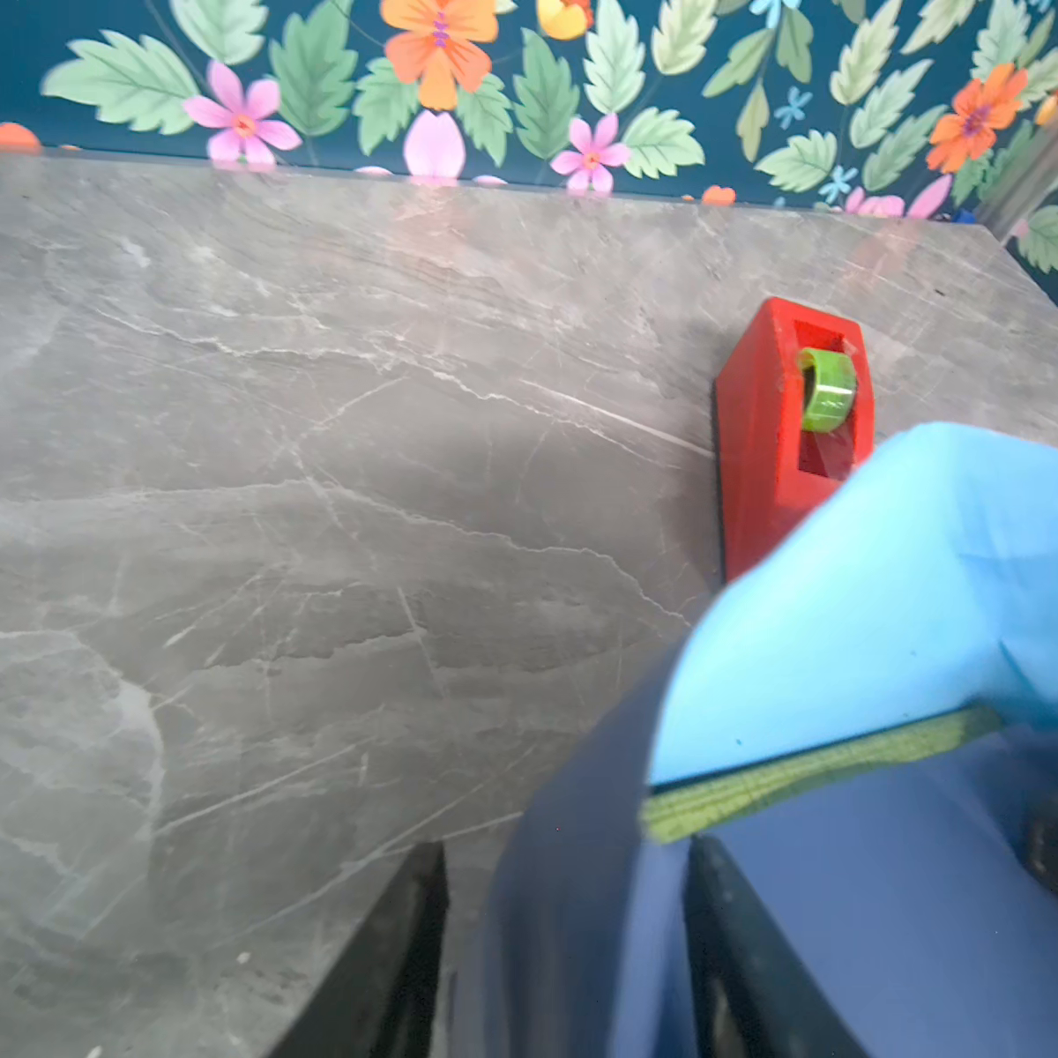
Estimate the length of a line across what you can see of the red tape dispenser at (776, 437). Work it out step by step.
True size ≈ 8.0 cm
Endpoints: (717, 441), (875, 433)
Apparent size = √((875 − 717)² + (441 − 433)²) = 158 px
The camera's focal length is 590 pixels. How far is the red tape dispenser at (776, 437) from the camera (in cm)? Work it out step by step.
Distance = focal length × true size ÷ apparent size = 590 × 8.0 ÷ 158 = 29.9 cm
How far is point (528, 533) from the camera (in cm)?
29.0
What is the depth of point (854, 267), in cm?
50.3
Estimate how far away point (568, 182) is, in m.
0.481
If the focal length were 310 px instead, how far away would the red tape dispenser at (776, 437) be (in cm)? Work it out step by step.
Distance = focal length × true size ÷ apparent size = 310 × 8.0 ÷ 158 = 15.7 cm
